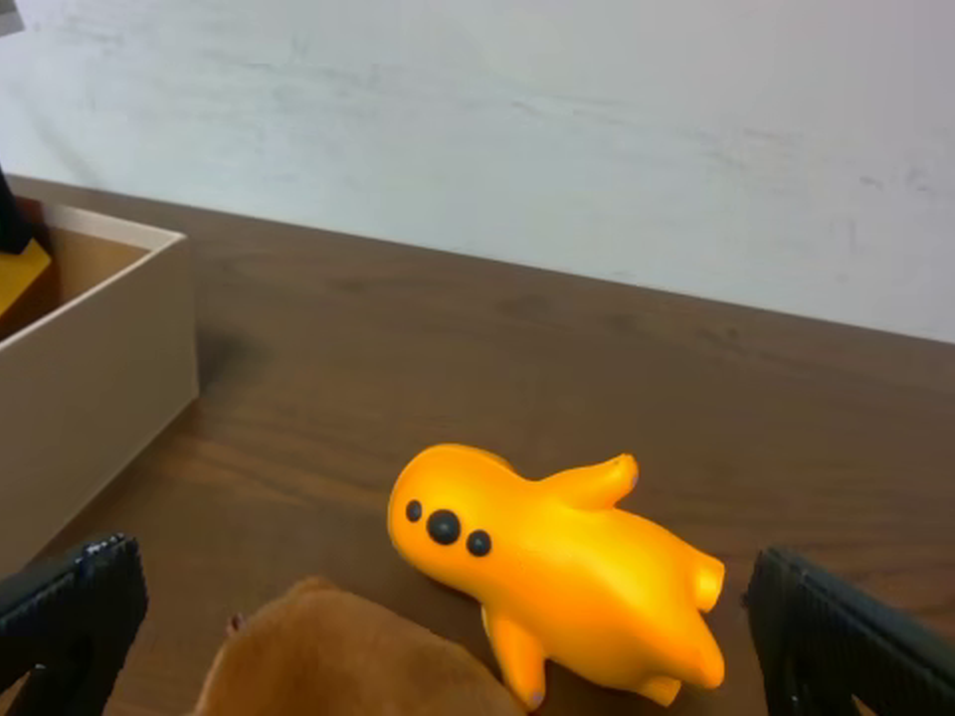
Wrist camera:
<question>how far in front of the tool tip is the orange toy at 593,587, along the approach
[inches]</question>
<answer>Approximately 4.2 inches.</answer>
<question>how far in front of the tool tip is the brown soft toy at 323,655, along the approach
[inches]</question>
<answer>Approximately 2.7 inches.</answer>
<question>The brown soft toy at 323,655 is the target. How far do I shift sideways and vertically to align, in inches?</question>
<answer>Move 1.4 inches to the left and 3.6 inches down.</answer>
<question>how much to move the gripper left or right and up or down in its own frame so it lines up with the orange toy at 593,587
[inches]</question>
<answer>In the end effector's frame, pointing the fingers straight at the orange toy at 593,587 calls for a shift of 2.2 inches to the right and 4.1 inches down.</answer>
